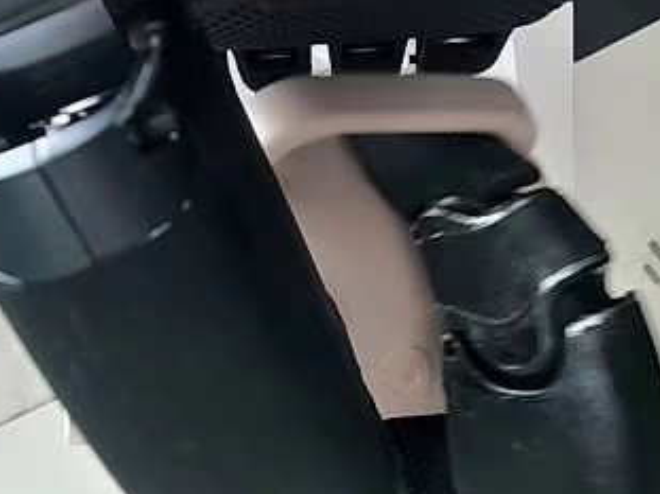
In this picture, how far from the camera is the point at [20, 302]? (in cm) The point at [20, 302] sits 6.2 cm from the camera.
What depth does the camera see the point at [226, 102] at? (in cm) From where the picture was taken, the point at [226, 102] is about 6.6 cm away.
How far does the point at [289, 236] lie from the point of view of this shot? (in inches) Relative to the camera, the point at [289, 236] sits at a depth of 2.9 in.
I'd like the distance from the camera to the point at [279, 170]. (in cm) The estimated depth of the point at [279, 170] from the camera is 10.4 cm.
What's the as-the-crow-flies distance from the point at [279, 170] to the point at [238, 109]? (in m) distance from the point at [279, 170] to the point at [238, 109] is roughly 0.036 m
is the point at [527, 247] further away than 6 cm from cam yes
